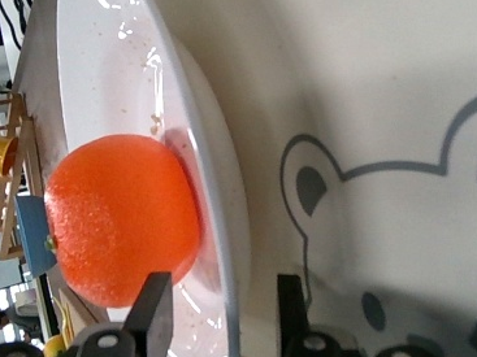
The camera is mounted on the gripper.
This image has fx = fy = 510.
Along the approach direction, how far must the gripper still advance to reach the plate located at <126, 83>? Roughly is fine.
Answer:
Approximately 4 inches.
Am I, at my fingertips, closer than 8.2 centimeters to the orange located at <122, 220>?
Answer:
Yes.
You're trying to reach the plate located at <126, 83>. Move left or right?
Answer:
Left.
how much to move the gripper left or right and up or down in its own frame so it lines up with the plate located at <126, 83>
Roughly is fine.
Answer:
2 inches left; 3 inches up.
